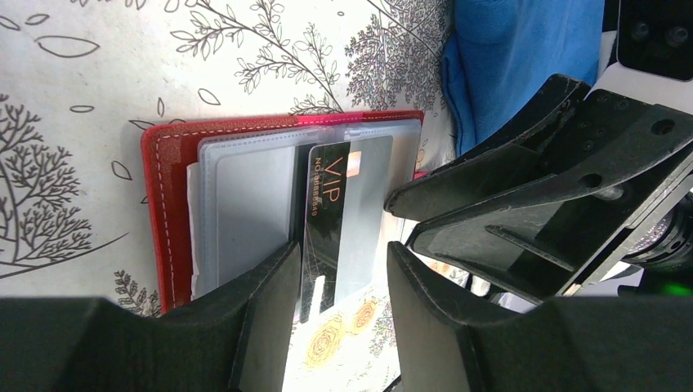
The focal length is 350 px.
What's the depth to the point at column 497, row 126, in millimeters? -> 255 millimeters
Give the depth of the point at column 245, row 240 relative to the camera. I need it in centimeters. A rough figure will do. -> 12 centimeters
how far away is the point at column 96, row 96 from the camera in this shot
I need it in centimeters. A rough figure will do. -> 9 centimeters
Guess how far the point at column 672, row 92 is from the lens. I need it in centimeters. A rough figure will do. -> 17 centimeters
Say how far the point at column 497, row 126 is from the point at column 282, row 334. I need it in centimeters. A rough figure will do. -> 22 centimeters
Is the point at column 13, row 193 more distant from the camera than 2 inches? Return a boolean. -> True
